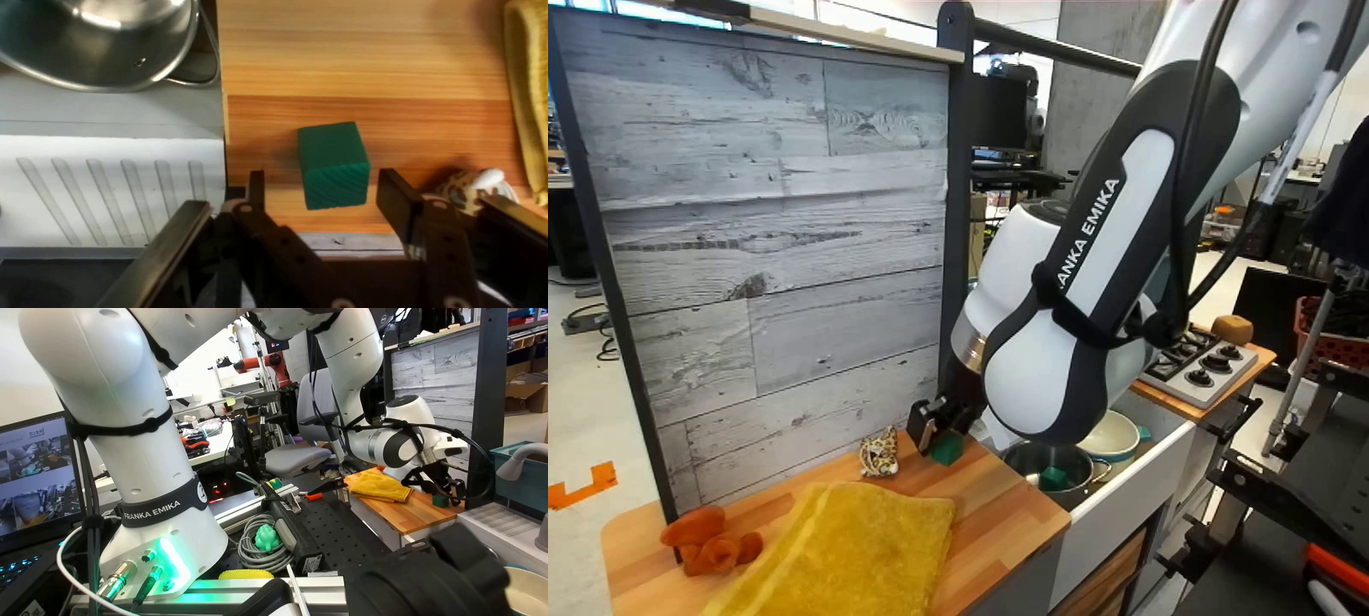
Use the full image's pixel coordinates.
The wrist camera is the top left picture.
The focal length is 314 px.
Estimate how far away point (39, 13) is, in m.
0.181
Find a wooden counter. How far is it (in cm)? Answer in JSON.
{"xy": [364, 51], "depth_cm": 12.9}
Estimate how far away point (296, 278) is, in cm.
7.7
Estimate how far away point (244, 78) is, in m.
0.137
